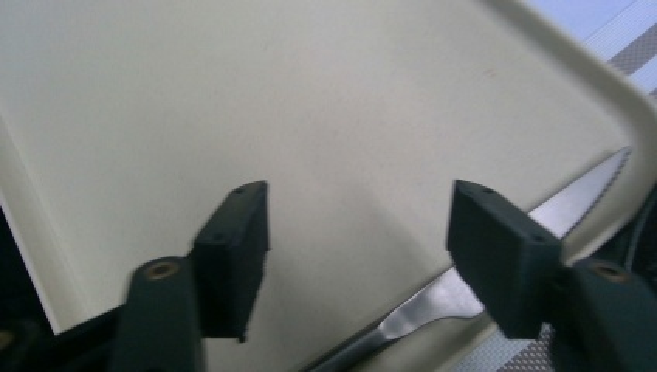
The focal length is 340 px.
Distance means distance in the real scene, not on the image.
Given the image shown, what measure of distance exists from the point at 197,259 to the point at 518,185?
0.457 feet

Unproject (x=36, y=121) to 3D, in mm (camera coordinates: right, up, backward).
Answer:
(-172, 39, -197)

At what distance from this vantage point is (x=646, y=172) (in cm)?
13.6

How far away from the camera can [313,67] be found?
7.14 inches

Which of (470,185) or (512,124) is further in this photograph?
(512,124)

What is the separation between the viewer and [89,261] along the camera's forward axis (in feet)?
0.561

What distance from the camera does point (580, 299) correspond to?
0.198ft

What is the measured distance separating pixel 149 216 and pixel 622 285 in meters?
0.184

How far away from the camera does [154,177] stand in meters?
0.178

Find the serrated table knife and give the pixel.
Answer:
(468, 295)

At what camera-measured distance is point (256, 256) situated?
0.088 metres

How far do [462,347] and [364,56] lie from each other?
0.479ft

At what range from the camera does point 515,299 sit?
0.072 meters

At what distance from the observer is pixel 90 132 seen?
0.191 meters

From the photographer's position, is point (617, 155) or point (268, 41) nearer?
point (617, 155)

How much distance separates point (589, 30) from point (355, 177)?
13.6 centimetres

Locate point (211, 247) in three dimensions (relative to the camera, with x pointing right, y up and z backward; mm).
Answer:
(-23, -12, -68)

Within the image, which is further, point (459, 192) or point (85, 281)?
point (85, 281)
